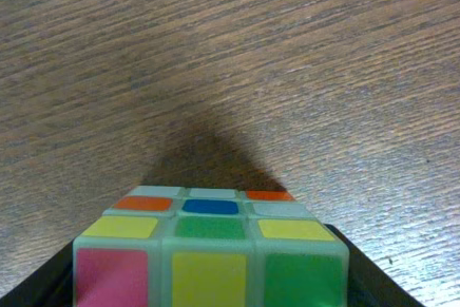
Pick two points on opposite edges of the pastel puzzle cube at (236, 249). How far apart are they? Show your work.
Physical span: about 5.6 cm
Opposite edges: (73, 249), (347, 249)
Span in pixels = 347 - 73 = 274 px
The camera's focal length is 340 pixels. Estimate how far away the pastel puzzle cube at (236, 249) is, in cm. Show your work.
Distance from the camera = focal length * physical span / span in pixels = 340 * 5.6 / 274 = 6.9 cm
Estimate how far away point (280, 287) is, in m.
0.07
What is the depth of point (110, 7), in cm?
12.7
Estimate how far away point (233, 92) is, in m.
0.12
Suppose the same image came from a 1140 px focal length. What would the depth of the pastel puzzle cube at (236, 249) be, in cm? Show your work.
Distance from the camera = focal length * physical span / span in pixels = 1140 * 5.6 / 274 = 23.3 cm
